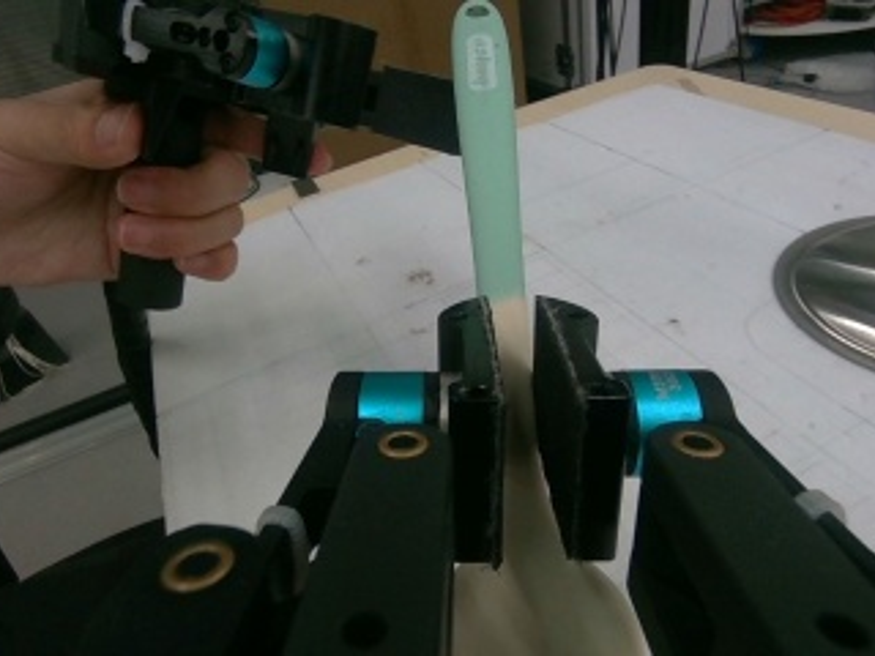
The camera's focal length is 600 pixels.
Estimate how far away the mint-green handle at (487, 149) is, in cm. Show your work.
Actual size ~ 1.3 cm
Opposite edges: (462, 151), (516, 147)
Apparent size = sqrt((516 - 462)**2 + (151 - 147)**2) = 54 px
Depth = focal length * actual size / apparent size = 600 * 1.3 / 54 = 14.4 cm
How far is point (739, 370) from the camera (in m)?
0.27
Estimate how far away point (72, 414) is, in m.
1.50
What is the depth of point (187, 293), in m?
0.42
